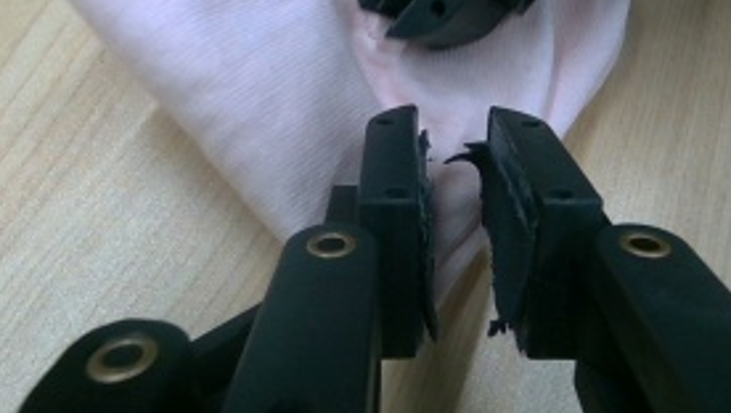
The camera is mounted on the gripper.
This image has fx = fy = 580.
**does the cloth seen at column 250, row 22 exceed 140mm in distance from the camera
[A] Yes [B] No**
B

**does pixel column 570, row 292 exceed 32mm in distance from the camera
[A] No [B] Yes**
B

**does pixel column 335, row 14 exceed 60mm in distance from the camera
[A] No [B] Yes**
B

**does pixel column 46, row 176 exceed 50mm in distance from the camera
[A] No [B] Yes**
B

